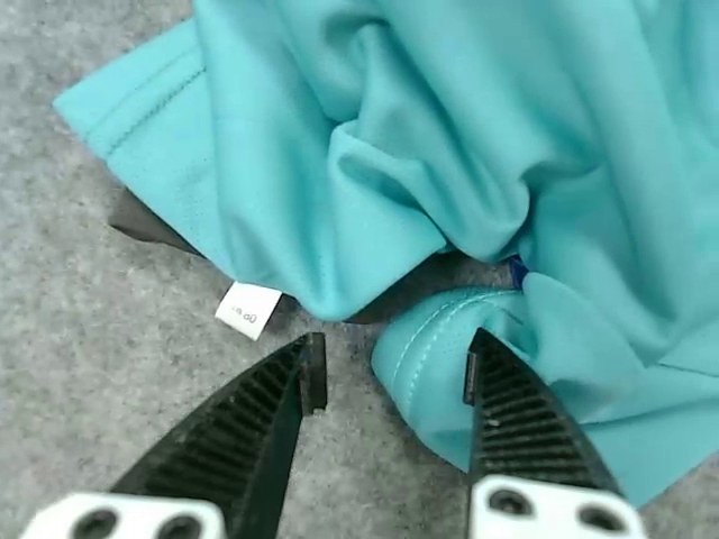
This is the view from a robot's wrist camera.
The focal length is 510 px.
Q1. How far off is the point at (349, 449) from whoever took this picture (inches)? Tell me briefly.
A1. Measured from the camera, the point at (349, 449) is 5.7 inches away.

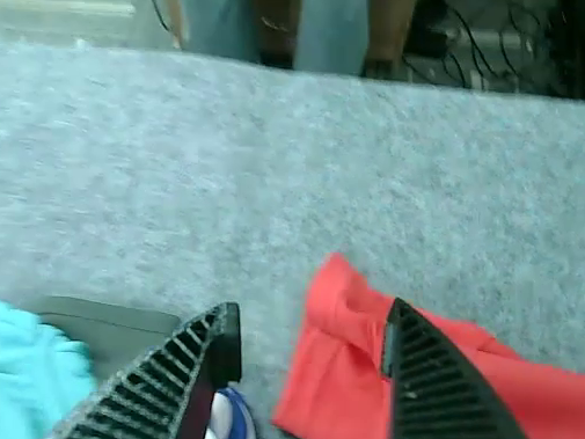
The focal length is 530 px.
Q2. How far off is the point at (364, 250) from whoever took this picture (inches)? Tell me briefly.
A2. Measured from the camera, the point at (364, 250) is 11.9 inches away.

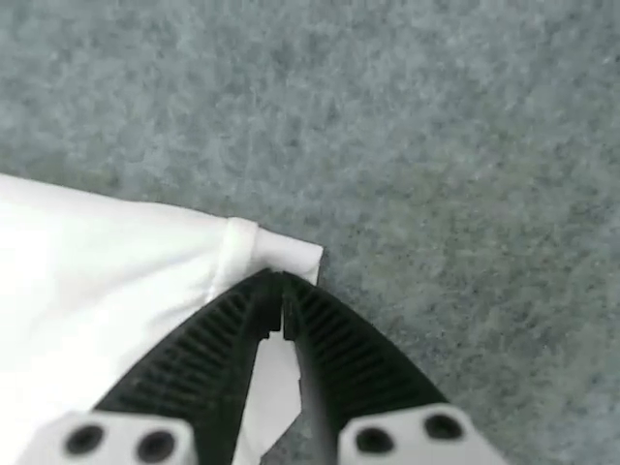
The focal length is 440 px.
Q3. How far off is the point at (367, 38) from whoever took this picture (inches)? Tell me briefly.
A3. Measured from the camera, the point at (367, 38) is 3.9 inches away.

